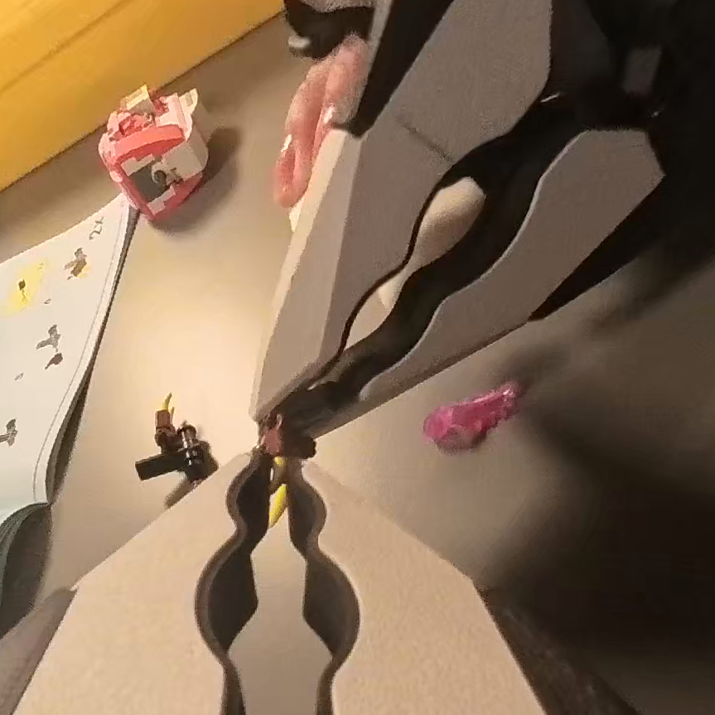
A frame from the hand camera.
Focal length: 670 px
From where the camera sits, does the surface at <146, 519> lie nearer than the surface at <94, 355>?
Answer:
yes
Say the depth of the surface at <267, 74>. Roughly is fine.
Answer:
41 centimeters
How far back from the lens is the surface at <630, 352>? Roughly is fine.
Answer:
19 centimeters
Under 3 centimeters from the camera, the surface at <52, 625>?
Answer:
no
